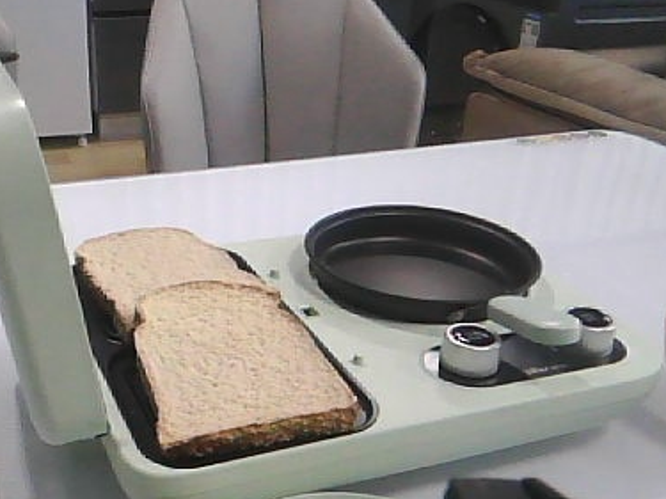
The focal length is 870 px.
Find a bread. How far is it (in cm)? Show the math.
Pixel: (240, 379)
Edge pixels: (144, 380), (319, 347)
Size in pixels = sqrt((319 - 144)^2 + (380 - 347)^2) = 178 px
Physical size: about 10.4 cm
Distance from the camera = focal length * physical size / size in pixels = 870 * 10.4 / 178 = 50.8 cm
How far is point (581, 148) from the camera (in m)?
1.101
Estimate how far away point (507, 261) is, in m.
0.640
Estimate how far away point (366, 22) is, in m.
1.424
